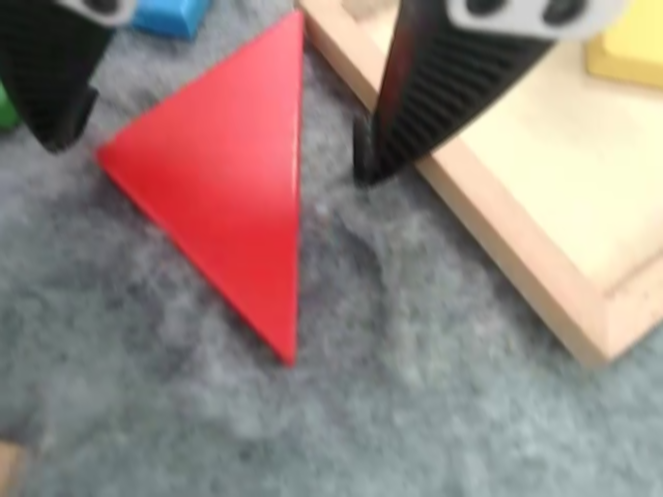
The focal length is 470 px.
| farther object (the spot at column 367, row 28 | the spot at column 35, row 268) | spot at column 367, row 28 |
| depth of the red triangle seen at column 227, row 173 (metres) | 0.11 |
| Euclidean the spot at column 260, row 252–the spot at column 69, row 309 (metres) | 0.04 |
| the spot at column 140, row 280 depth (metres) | 0.11 |
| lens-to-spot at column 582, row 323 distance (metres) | 0.09 |
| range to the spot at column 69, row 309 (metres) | 0.10 |
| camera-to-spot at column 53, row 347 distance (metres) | 0.10 |
